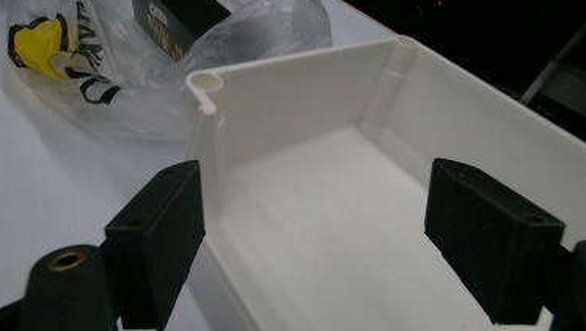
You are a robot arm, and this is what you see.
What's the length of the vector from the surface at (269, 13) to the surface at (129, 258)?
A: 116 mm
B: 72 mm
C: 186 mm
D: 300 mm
C
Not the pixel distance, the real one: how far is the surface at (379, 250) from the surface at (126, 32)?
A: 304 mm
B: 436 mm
A
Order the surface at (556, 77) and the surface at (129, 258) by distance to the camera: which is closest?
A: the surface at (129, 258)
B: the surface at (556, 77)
A
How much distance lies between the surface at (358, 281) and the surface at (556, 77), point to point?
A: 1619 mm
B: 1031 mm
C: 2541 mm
A
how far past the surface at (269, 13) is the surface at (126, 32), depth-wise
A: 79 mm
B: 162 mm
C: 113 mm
C
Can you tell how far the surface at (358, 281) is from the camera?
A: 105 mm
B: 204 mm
B
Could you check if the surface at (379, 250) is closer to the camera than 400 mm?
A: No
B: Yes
B
